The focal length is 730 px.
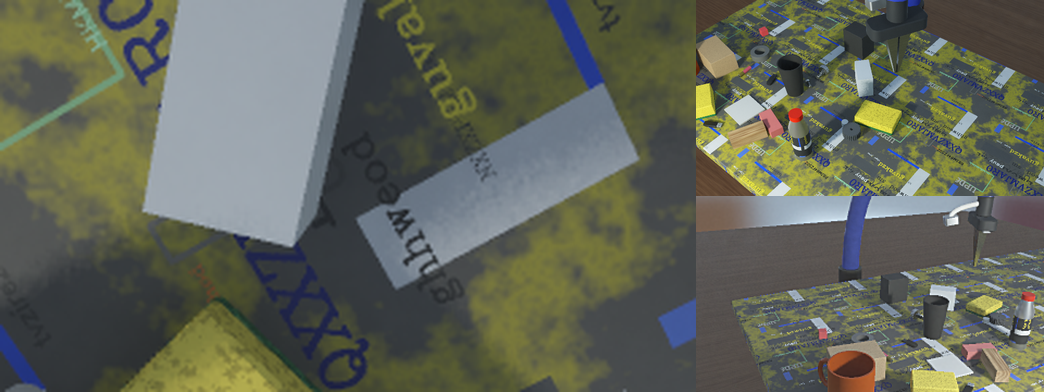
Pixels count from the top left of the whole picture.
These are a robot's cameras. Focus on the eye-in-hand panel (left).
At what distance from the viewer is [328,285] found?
0.255m

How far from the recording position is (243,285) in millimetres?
257

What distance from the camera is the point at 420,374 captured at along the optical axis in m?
0.257

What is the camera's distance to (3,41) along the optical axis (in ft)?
0.830

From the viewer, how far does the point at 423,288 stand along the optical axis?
25.4 cm

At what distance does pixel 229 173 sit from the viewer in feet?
0.623
